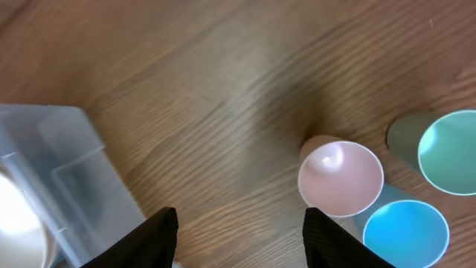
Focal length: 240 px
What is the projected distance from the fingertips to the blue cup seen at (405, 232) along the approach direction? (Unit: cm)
The approach depth from the fingertips to the blue cup seen at (405, 232) is about 11.9cm.
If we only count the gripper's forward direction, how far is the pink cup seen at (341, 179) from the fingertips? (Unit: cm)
The fingertips would draw even with the pink cup seen at (341, 179) after a forward move of 16.1cm.
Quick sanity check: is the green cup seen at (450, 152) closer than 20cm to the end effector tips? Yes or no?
No.
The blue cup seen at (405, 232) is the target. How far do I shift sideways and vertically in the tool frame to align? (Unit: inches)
The alignment correction needed for the blue cup seen at (405, 232) in the end effector's frame is 7.2in right and 5.3in down.
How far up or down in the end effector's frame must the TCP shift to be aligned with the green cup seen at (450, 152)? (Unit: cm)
The gripper's vertical error to the green cup seen at (450, 152), expressed in its own frame, is 5.7cm down.
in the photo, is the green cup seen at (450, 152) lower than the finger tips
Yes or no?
No.
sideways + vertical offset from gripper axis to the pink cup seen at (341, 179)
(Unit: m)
The sideways and vertical offset from the gripper's axis to the pink cup seen at (341, 179) is 0.122m right and 0.093m down.
